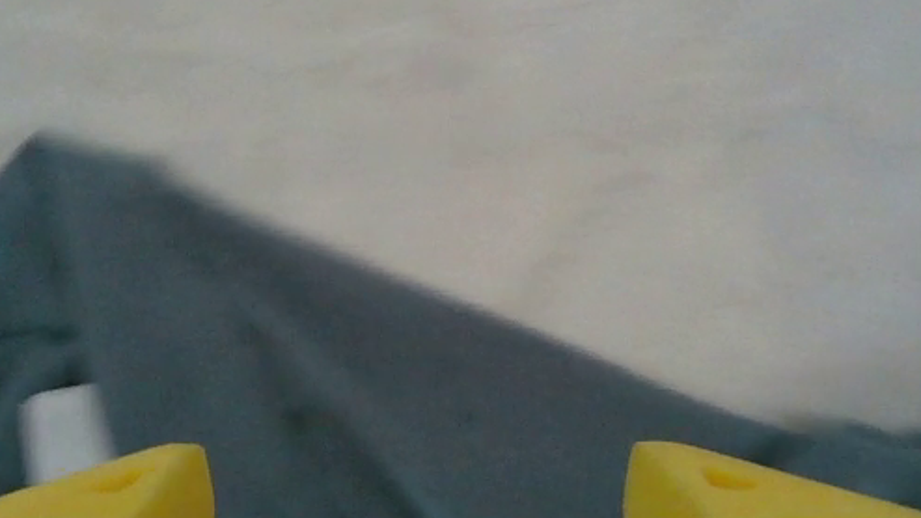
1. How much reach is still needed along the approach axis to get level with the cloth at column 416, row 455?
10.5 centimeters.
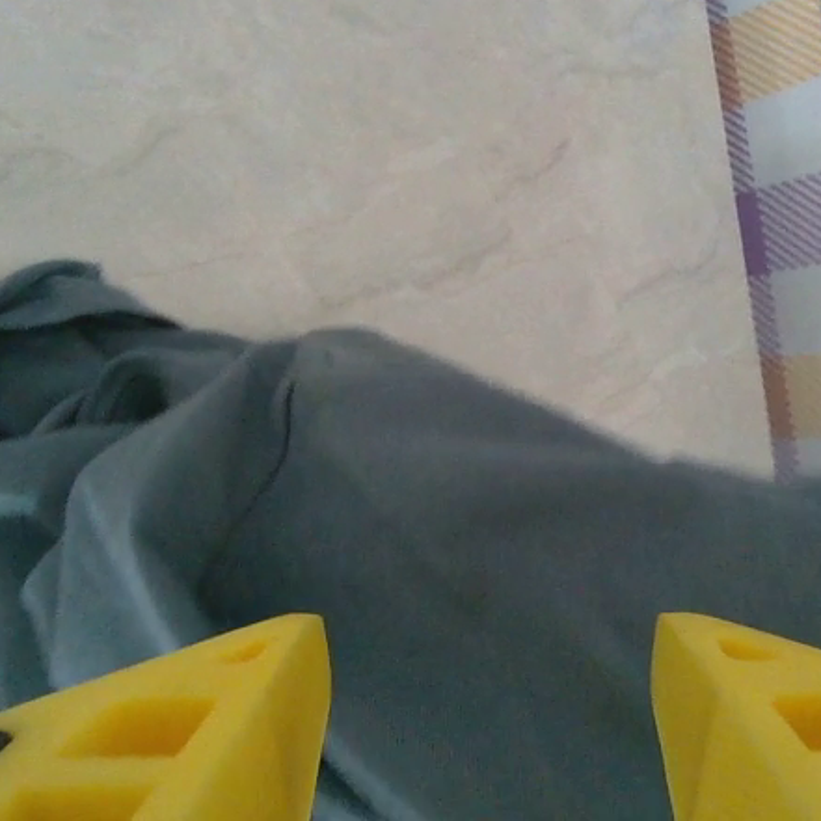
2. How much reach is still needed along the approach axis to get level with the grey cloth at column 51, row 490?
12.2 centimeters.
